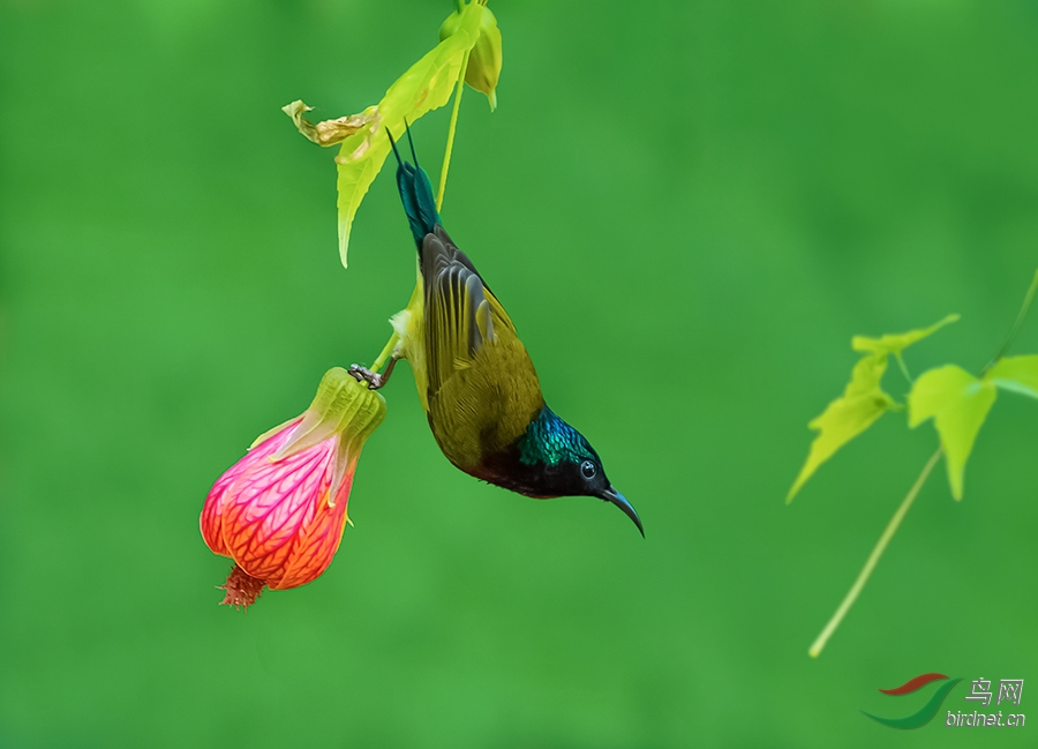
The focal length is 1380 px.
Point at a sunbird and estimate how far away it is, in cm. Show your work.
Position in the image: (482, 372)
Opposite edges: (389, 136), (641, 531)
Size in the image = √((641 - 389)² + (531 - 136)²) = 469 px
True size ≈ 10.1 cm
Depth = focal length · true size / size in the image = 1380 · 10.1 / 469 = 29.7 cm
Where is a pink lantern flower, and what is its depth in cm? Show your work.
Position in the image: (291, 492)
Opposite edges: (224, 603), (360, 383)
Size in the image = √((360 - 224)² + (603 - 383)²) = 259 px
True size ≈ 5.3 cm
Depth = focal length · true size / size in the image = 1380 · 5.3 / 259 = 28.2 cm
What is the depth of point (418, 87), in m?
0.29
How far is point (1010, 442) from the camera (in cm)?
34.4
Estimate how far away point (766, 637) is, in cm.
35.5
